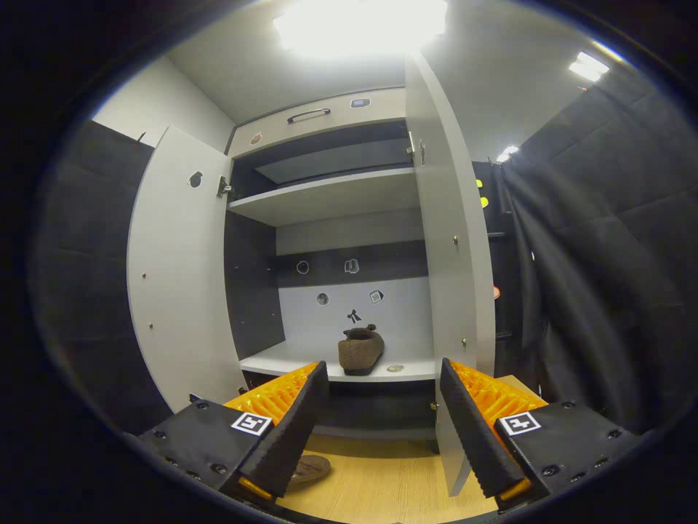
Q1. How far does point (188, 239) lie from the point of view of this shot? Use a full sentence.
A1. From the viewpoint of this photo, point (188, 239) is 0.427 meters away.

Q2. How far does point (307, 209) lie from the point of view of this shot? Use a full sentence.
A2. From the viewpoint of this photo, point (307, 209) is 0.678 meters away.

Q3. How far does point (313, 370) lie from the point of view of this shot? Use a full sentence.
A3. From the viewpoint of this photo, point (313, 370) is 0.135 meters away.

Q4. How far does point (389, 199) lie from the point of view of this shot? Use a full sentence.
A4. From the viewpoint of this photo, point (389, 199) is 0.634 meters away.

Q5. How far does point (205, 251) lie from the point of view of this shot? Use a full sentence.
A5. From the viewpoint of this photo, point (205, 251) is 0.480 meters away.

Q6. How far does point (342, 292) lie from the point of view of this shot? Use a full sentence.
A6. From the viewpoint of this photo, point (342, 292) is 0.769 meters away.

